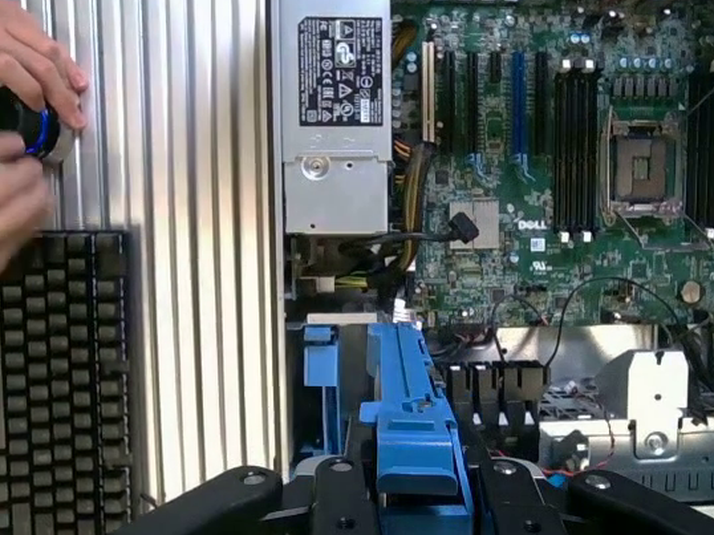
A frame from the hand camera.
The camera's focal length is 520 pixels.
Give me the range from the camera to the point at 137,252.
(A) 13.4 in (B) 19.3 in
(B) 19.3 in
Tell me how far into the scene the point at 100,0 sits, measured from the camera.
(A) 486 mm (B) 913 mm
(A) 486 mm
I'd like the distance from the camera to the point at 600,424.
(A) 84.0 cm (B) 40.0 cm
(B) 40.0 cm
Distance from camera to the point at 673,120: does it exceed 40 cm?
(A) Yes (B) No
(A) Yes
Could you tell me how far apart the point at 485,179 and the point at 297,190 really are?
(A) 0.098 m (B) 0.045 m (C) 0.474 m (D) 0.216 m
(D) 0.216 m
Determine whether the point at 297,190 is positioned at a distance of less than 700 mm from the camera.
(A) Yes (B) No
(A) Yes
